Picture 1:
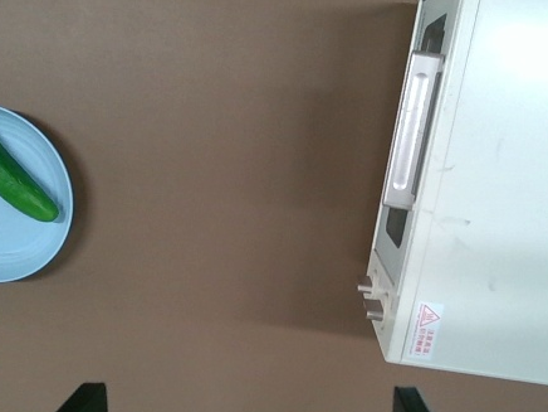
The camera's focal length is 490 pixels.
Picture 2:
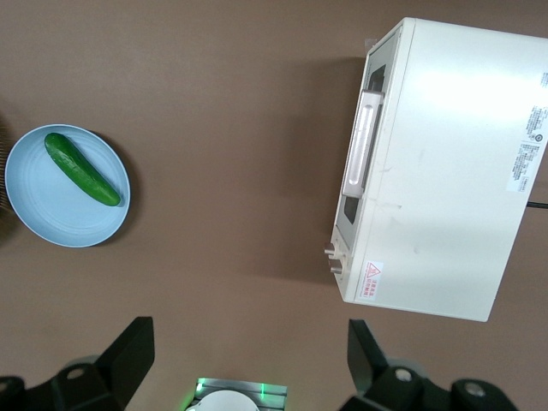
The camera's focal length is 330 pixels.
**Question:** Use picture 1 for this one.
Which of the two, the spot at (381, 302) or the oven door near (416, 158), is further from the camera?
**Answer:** spot at (381, 302)

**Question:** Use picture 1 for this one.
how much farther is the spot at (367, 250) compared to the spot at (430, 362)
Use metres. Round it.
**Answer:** 0.20

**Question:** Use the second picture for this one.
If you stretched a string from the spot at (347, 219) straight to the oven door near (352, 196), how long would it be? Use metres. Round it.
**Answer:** 0.08

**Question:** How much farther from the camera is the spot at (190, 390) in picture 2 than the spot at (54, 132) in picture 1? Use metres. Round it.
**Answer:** 0.11

